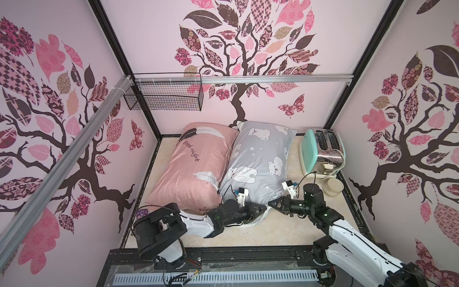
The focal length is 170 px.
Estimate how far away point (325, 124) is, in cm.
121.9
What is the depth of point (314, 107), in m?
1.149
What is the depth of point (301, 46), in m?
0.848
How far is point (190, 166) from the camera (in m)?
0.887
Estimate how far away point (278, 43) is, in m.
0.832
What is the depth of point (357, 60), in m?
0.899
